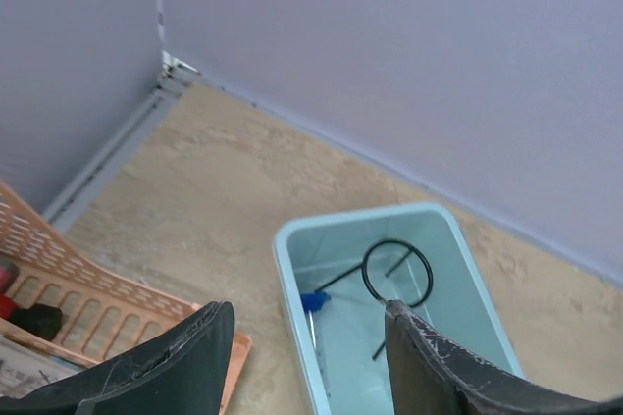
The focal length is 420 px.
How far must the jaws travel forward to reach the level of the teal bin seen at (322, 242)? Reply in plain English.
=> Measured along the approach axis, the fingertips are short of the teal bin seen at (322, 242) by 23.4 cm.
